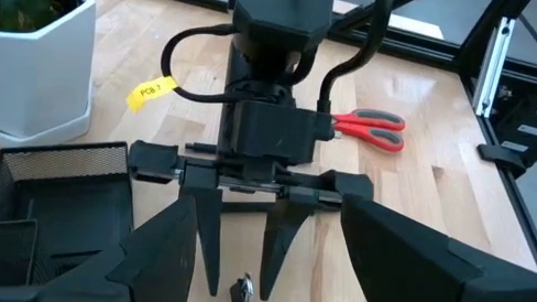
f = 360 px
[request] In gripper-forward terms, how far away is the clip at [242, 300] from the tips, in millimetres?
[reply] 127 millimetres.
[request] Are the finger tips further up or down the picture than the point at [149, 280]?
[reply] Up.
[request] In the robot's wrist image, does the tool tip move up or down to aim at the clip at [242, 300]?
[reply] Down.
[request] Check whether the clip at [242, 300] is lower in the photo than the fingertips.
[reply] Yes.
